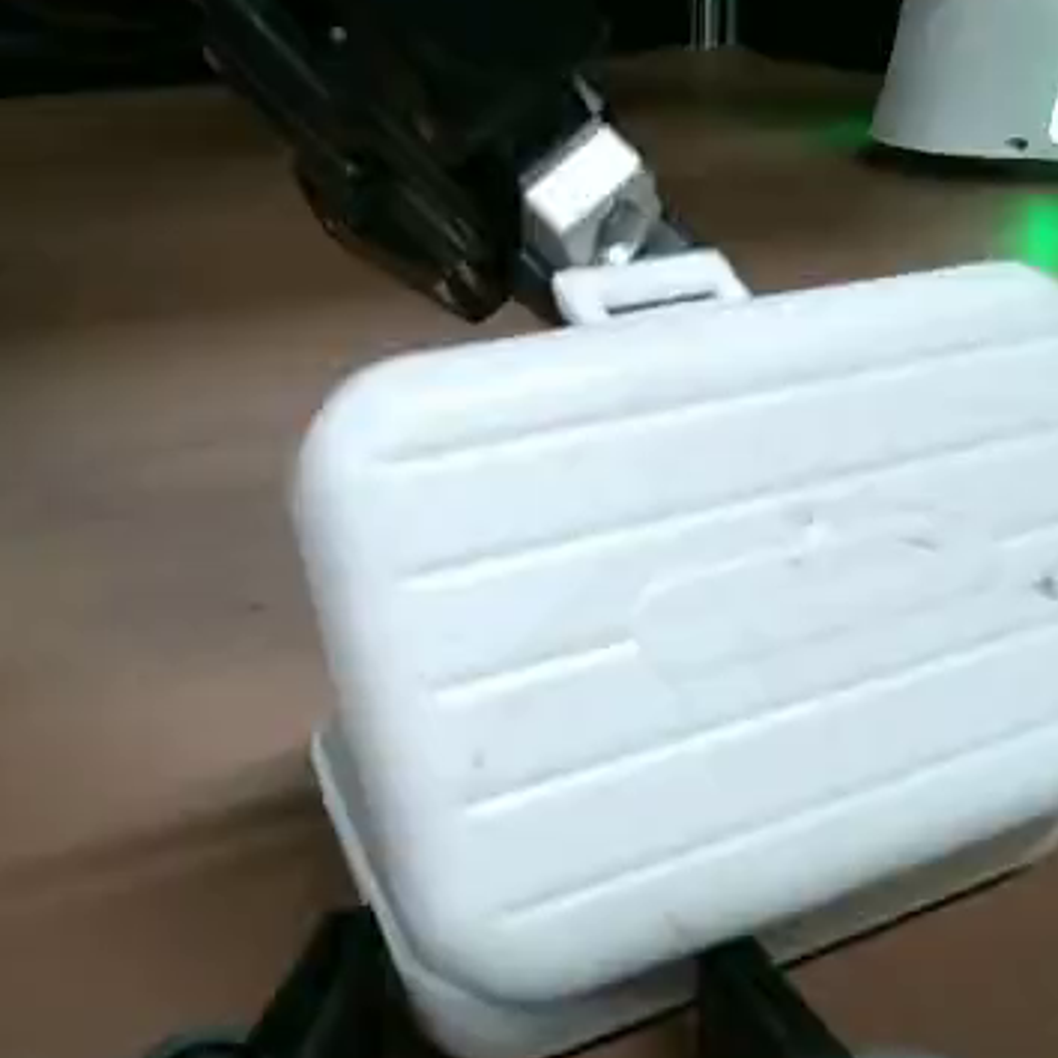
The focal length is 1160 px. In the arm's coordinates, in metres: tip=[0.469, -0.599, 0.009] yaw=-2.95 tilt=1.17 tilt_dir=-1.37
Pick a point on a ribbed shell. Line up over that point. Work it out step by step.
Ribbed shell: pixel (745, 650)
Spot straight below the gripper: (553, 969)
Error right in the image ≈ 0.025 m
Error up in the image ≈ -0.001 m
Image right, in the arm's axes = (cos(yaw), sin(yaw)) = (cos(-2.95), sin(-2.95)) = (-0.982, -0.190)
Image up, in the arm's axes = (-sin(yaw), cos(yaw)) = (0.190, -0.982)
Move = error right * image right + error up * image up = 0.025 * (-0.982, -0.190) + (-0.001) * (0.190, -0.982) = (-0.025, -0.004) m
Target = tip + move = (0.469, -0.599) + (-0.025, -0.004) = (0.444, -0.603) m
Length of the move = sqrt((-0.025)^2 + (-0.004)^2) = 0.025 m
Lined up to begin with (within 0.02 m)? 0.025 >= 0.02, so no
